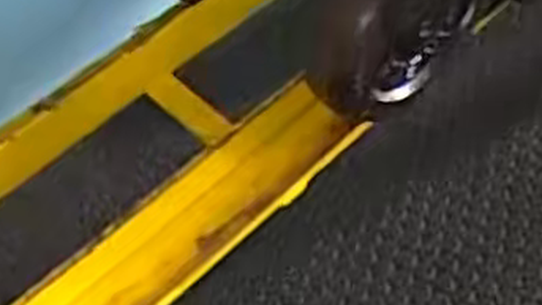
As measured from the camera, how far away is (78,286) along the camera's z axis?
0.632m

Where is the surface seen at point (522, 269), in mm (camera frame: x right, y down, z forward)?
(229, 106, 877)

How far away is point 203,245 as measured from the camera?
26.43 inches

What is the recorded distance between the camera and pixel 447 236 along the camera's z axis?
0.922 metres

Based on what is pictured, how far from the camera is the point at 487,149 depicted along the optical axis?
959 mm

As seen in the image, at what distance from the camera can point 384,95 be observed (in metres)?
0.696

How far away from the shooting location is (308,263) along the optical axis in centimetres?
92.6

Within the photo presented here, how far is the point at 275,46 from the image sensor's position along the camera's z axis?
2.906 ft

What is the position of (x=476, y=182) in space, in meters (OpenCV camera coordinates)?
(0.204, 0.030, 0.951)

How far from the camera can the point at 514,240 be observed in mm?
897

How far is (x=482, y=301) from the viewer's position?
86.5 centimetres

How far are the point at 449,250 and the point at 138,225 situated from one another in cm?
36.5

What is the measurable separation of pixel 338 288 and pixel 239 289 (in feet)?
0.315

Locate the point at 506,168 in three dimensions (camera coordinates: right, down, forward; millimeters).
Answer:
(234, 16, 951)

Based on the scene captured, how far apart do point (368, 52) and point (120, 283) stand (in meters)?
0.228

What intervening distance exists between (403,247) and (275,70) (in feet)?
0.688
